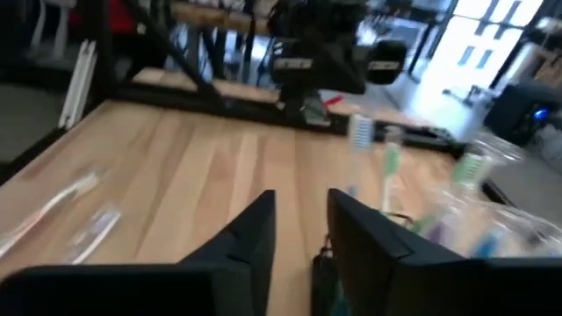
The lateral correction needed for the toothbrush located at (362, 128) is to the right.
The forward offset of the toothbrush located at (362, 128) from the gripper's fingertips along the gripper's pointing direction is 12.7 centimetres.
